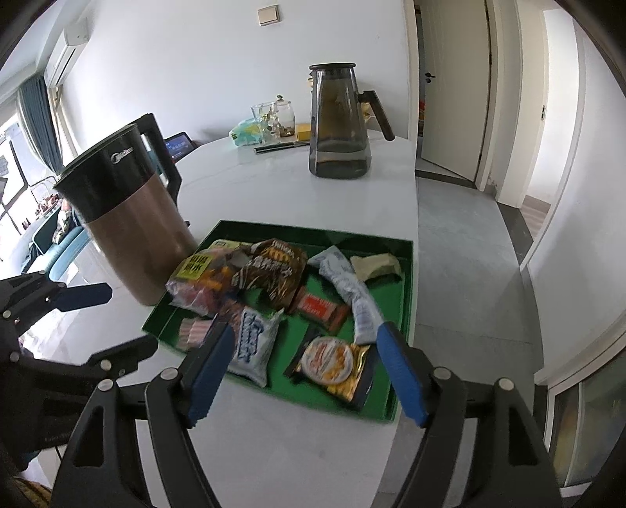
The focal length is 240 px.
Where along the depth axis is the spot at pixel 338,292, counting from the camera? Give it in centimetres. 26.6
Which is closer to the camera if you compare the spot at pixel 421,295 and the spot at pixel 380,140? spot at pixel 380,140
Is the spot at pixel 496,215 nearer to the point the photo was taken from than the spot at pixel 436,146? yes
